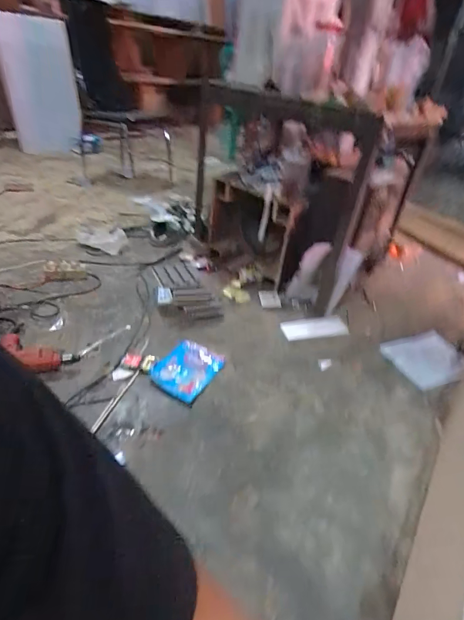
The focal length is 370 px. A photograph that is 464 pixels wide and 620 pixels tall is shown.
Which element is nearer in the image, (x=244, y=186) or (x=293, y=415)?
(x=293, y=415)

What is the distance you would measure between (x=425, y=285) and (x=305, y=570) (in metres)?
1.25

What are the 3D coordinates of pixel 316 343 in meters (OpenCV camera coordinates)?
(0.293, 0.117, 1.270)

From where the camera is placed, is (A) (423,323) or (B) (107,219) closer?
(A) (423,323)

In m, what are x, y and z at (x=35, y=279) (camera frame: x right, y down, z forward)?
(-0.745, -0.115, 1.385)

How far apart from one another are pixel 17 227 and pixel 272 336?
1306 mm

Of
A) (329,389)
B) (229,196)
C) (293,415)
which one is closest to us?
(293,415)

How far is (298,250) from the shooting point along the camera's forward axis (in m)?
1.44

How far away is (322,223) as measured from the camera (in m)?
1.39

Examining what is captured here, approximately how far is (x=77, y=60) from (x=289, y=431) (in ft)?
8.05

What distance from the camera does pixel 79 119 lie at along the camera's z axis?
2406 millimetres

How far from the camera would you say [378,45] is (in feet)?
7.15

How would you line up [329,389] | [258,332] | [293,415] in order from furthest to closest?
1. [258,332]
2. [329,389]
3. [293,415]

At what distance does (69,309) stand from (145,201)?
3.100 ft

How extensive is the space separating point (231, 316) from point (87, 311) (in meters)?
0.52

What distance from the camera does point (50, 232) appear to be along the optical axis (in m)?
1.71

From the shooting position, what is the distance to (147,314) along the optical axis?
1229 millimetres

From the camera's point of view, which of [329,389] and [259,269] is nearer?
[329,389]

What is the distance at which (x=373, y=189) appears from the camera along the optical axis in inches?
52.17

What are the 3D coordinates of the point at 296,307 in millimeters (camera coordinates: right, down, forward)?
(270, -11, 1520)

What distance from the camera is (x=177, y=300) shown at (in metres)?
1.32

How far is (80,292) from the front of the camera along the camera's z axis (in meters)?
1.33

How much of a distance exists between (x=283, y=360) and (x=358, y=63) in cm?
218.3
